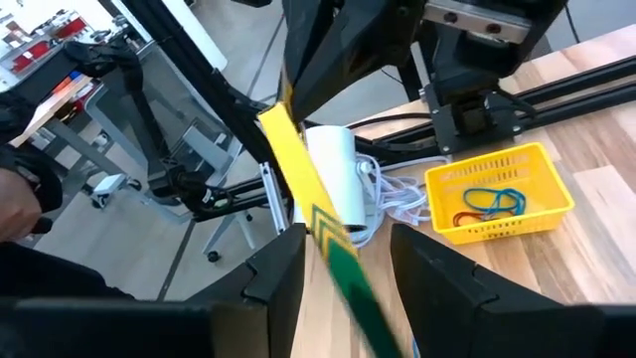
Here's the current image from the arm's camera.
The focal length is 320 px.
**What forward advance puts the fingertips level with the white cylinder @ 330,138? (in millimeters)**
Approx. 366mm.

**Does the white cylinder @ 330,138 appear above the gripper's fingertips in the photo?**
Yes.

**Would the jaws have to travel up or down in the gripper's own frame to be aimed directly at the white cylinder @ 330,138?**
Down.

